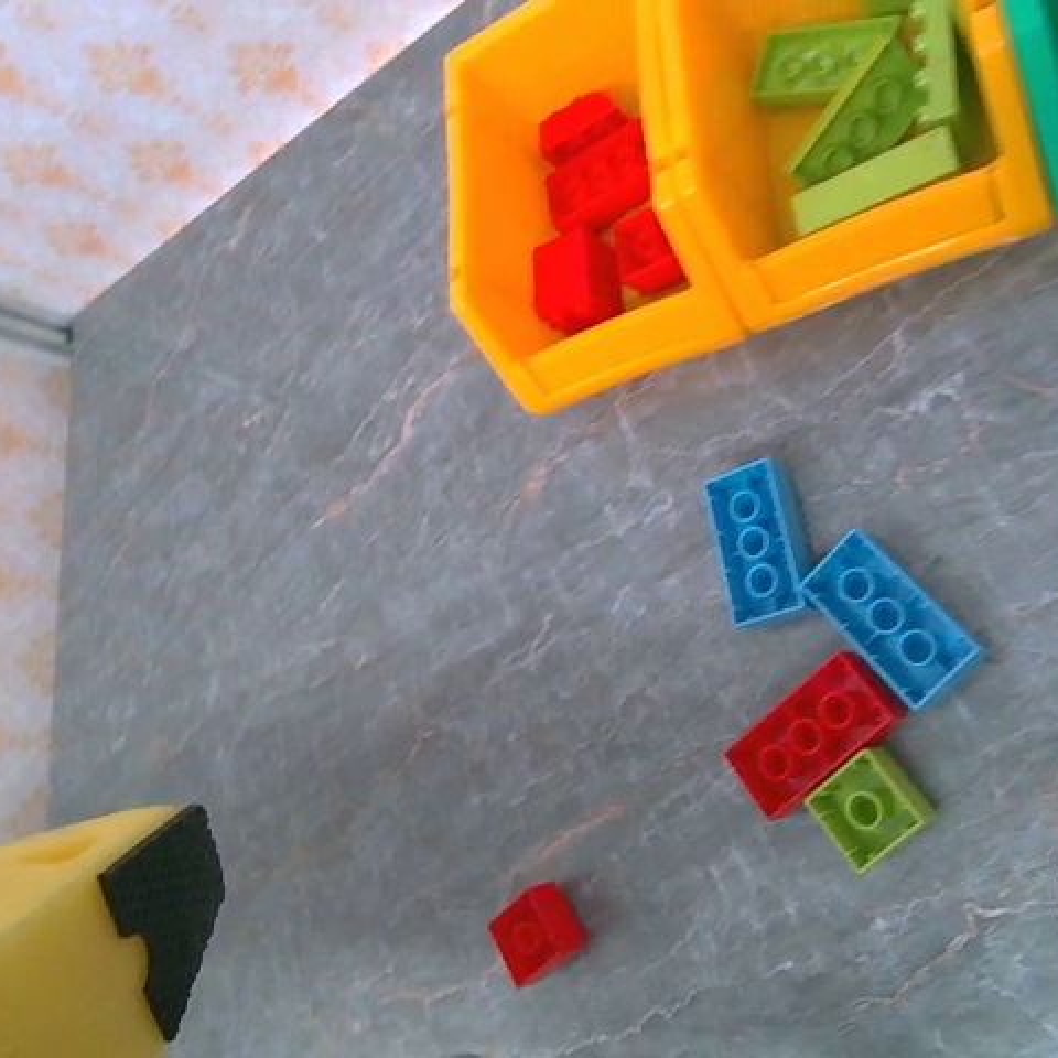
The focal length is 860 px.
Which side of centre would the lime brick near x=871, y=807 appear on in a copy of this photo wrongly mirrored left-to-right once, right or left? Left
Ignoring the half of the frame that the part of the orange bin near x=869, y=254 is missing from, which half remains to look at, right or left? Right
